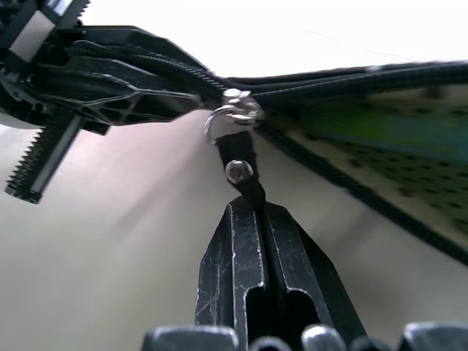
Input: Along its longest axis, how long is the zipper pull strap?
Output: ~0.8 inches
